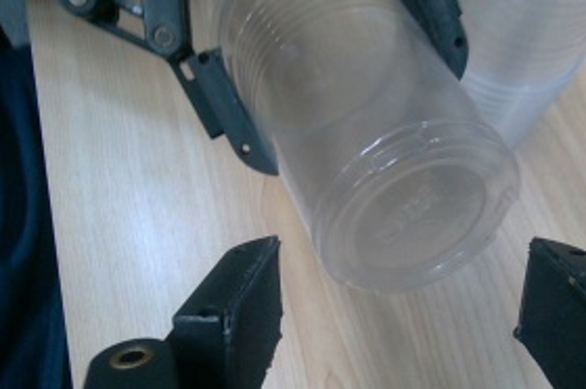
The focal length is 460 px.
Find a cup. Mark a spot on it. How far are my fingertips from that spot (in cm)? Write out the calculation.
Where the fingertips would meet: pixel (393, 277), depth ≈ 11.2 cm
Cup: pixel (398, 168), depth ≈ 9.2 cm
Forward = object depth - fingertip depth = 9.2 - 11.2 = -2.0 cm
Right of the fingertips ≈ 0.0 cm
Down from the fingertips ≈ -2.3 cm
Total distance = sqrt(forward^2 + right^2 + down^2) = sqrt((-2.0)^2 + 0.0^2 + (-2.3)^2) = 3.0 cm
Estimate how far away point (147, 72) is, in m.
0.288
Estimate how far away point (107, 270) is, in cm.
25.0
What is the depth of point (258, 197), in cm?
26.8
